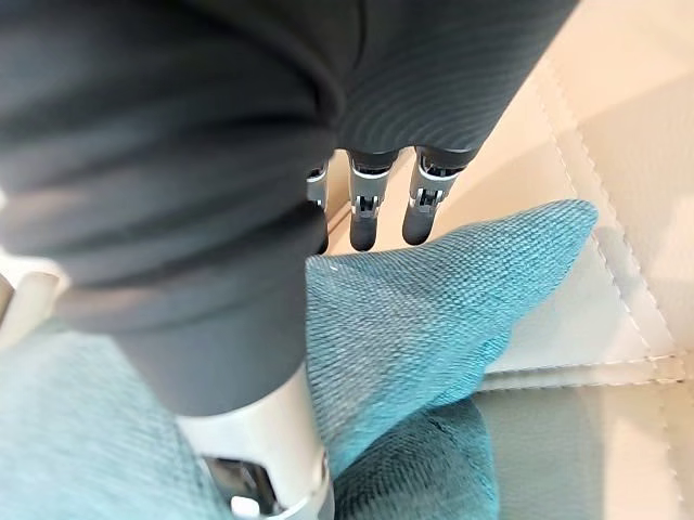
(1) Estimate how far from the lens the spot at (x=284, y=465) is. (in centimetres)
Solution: about 7.5 cm
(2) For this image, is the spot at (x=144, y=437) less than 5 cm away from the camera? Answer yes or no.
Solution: no
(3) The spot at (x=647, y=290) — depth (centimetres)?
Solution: about 10.4 cm
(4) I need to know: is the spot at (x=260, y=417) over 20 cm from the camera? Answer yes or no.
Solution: no
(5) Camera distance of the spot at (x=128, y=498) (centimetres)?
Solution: about 9.4 cm
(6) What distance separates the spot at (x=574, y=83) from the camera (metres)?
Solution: about 0.141 m
